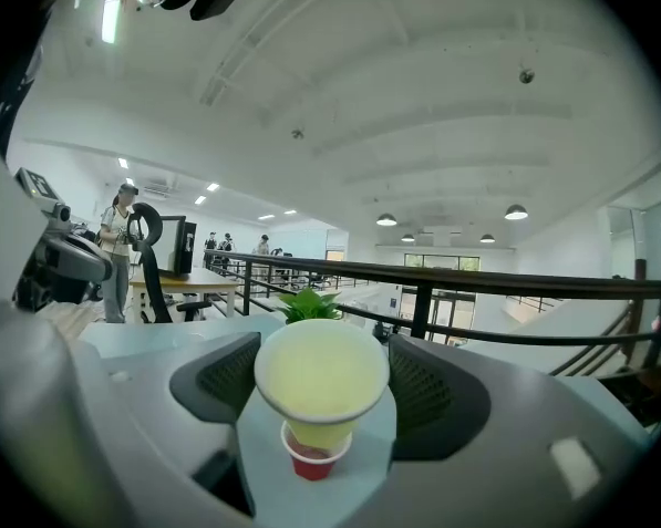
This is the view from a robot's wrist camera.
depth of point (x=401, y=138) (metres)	2.91
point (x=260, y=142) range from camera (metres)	2.73
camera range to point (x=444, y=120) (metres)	2.08
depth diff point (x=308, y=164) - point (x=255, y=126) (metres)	1.25
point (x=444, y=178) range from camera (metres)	3.82
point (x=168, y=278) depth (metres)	1.00
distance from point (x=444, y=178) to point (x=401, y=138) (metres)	1.89
